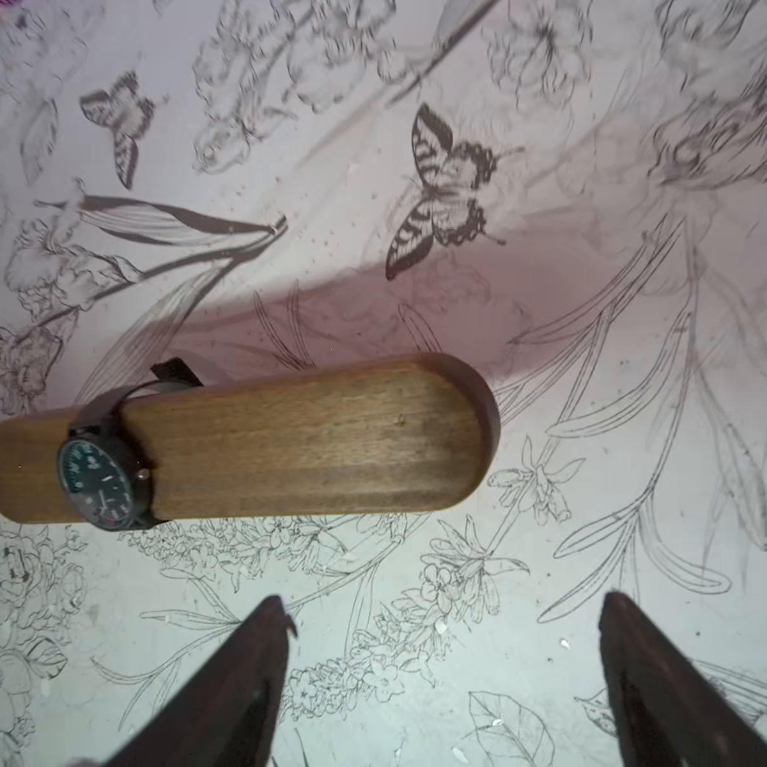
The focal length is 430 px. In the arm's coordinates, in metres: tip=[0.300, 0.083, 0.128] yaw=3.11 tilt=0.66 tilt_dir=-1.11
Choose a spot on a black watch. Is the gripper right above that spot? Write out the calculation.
Black watch: pixel (101, 461)
Spot straight below the gripper: (531, 518)
Error right in the picture ≈ -0.154 m
Error up in the picture ≈ 0.025 m
Picture right, in the arm's axes = (cos(yaw), sin(yaw)) = (cos(3.11), sin(3.11)) = (-1.000, 0.032)
Picture up, in the arm's axes = (-sin(yaw), cos(yaw)) = (-0.032, -1.000)
Move = error right × picture right + error up × picture up = -0.154 × (-1.000, 0.032) + 0.025 × (-0.032, -1.000) = (0.153, -0.030) m
Goal = tip + move = (0.300, 0.083) + (0.153, -0.030) = (0.453, 0.053) m
Distance to move = √(0.153² + (-0.030)²) = 0.156 m
Lined up (within 0.02 m)? 0.156 ≥ 0.02, so no
